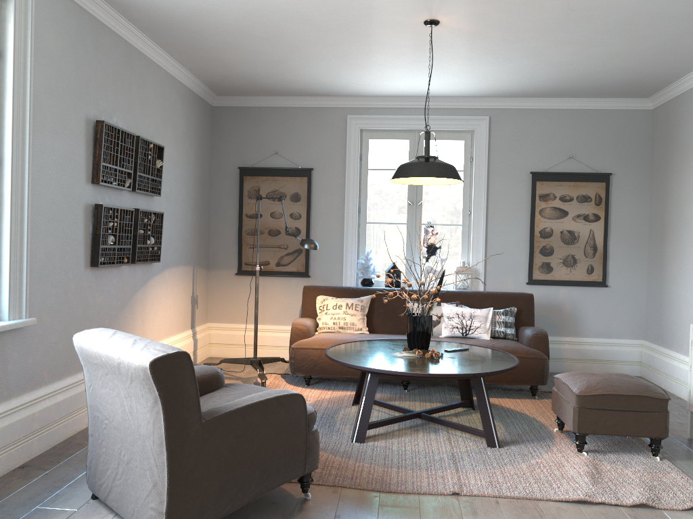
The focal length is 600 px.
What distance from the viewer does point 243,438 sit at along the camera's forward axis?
8.18 ft

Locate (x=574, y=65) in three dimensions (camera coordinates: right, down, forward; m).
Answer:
(1.86, -1.55, 4.91)

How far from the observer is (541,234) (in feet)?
19.7

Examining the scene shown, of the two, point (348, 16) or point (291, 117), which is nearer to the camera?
point (348, 16)

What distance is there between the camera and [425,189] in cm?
619

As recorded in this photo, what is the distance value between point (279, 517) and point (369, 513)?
15.8 inches

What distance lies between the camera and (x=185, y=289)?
5693 mm

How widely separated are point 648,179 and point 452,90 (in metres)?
2.15

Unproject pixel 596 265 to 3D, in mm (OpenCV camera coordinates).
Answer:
(2489, 103, 5974)

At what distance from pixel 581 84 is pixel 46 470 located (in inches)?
202

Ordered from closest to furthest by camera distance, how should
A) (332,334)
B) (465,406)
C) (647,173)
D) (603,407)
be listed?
1. (603,407)
2. (465,406)
3. (332,334)
4. (647,173)

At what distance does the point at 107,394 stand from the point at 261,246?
375cm

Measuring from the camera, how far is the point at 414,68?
5.10m

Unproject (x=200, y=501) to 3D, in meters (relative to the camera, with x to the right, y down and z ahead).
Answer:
(-0.57, 0.97, 2.36)

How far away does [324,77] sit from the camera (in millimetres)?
5449

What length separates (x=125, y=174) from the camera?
4.26m

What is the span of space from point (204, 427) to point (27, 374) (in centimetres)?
150

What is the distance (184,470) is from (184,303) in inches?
138

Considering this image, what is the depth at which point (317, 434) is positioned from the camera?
2825 millimetres

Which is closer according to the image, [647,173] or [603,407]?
[603,407]

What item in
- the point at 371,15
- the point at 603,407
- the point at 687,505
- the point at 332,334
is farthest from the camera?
the point at 332,334

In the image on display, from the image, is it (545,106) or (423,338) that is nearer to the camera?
(423,338)

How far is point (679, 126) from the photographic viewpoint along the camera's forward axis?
5.36 meters
